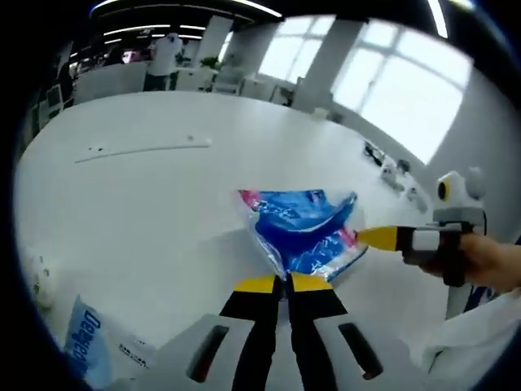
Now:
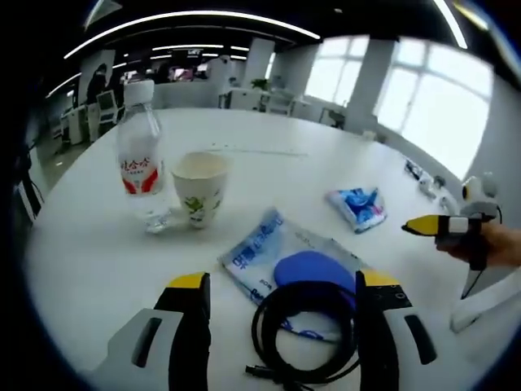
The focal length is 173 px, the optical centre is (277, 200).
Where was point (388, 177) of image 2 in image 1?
[343, 168]
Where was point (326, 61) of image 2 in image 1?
[284, 39]
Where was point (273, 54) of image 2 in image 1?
[230, 32]
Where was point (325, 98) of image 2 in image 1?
[278, 76]
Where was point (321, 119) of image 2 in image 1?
[271, 97]
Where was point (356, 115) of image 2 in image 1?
[309, 92]
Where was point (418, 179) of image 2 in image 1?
[381, 165]
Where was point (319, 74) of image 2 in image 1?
[275, 52]
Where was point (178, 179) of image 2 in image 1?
out of view
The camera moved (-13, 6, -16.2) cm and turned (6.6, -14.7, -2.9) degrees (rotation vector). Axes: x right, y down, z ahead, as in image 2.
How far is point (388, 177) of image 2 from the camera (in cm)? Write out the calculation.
In image 1: (343, 168)
Lens distortion: too large to triangulate
Depth by eye ≈ 58.5 cm
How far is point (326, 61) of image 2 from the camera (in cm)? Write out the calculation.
In image 1: (284, 39)
Lens distortion: too large to triangulate
Depth by eye ≈ 304.1 cm
